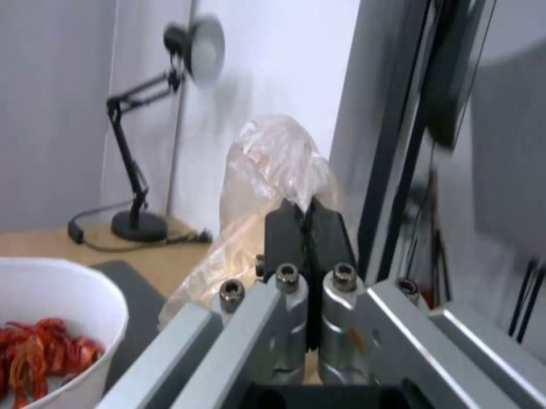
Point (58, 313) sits 15.3in from the camera.
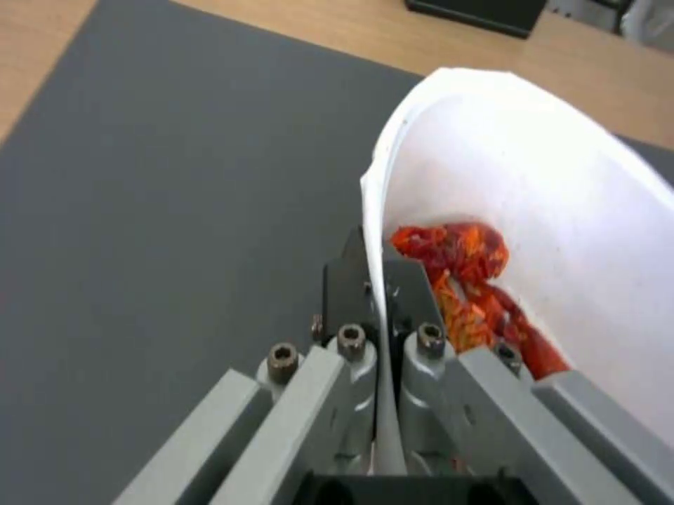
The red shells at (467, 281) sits 8.0in from the camera.
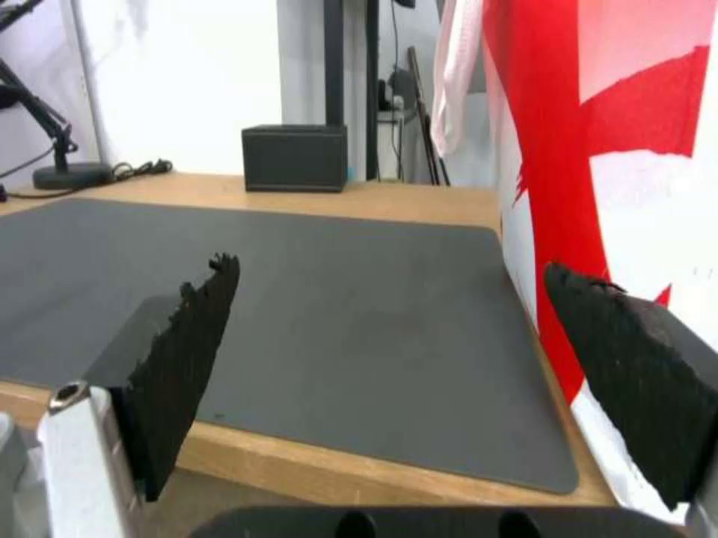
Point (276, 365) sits 12.0in from the camera.
